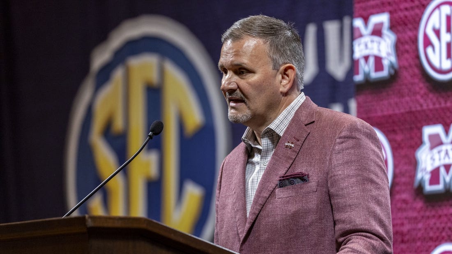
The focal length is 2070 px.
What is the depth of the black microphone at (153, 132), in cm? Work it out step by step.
Opposite edges: (67, 216), (162, 122)
True size parallel to the image plane ≈ 31.0 cm
Size in pixels = √((162 - 67)² + (216 - 122)²) = 134 px
Distance = focal length · true size / size in pixels = 2070 · 31.0 / 134 = 478.9 cm
